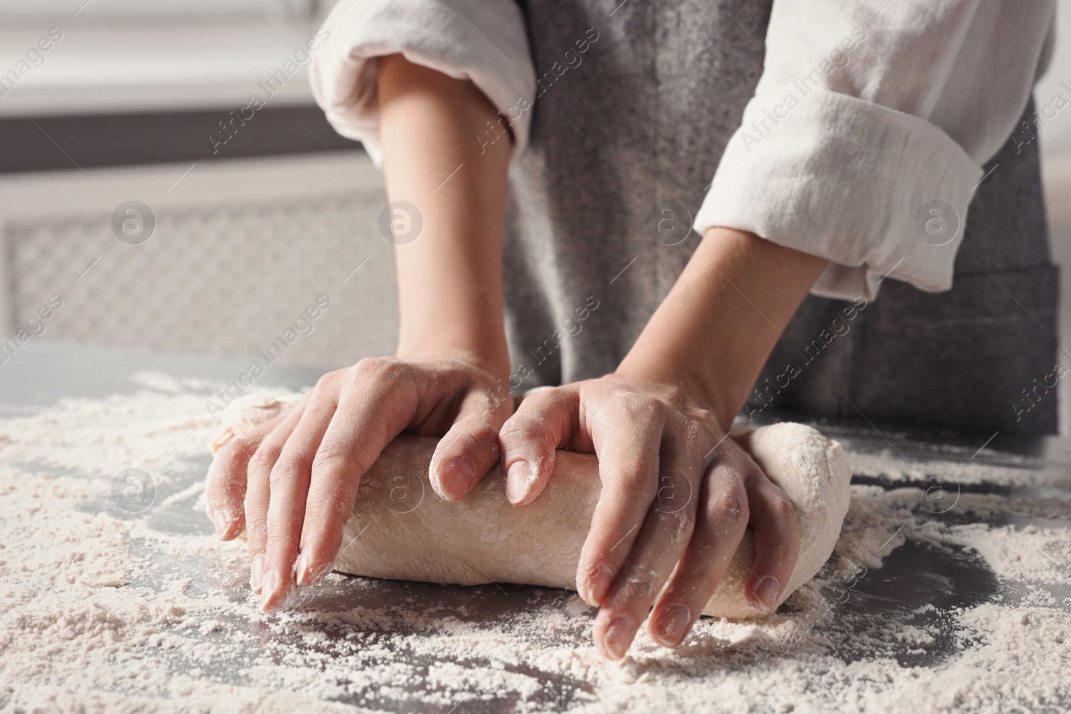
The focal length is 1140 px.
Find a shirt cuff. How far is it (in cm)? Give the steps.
Location: (846, 191)
Edge pixels: (722, 156), (964, 223)
Span in the image = √((964 − 722)² + (223 − 156)²) = 251 px
True span ≈ 12.4 cm
Distance = focal length × true span ÷ span in the image = 1140 × 12.4 ÷ 251 = 56.3 cm
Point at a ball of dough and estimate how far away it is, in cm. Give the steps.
Location: (551, 517)
Edge pixels: (209, 474), (846, 512)
Span in the image = √((846 − 209)² + (512 − 474)²) = 638 px
True span ≈ 28.7 cm
Distance = focal length × true span ÷ span in the image = 1140 × 28.7 ÷ 638 = 51.3 cm
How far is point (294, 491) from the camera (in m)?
0.487
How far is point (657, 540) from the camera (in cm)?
45.3
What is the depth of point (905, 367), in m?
0.777
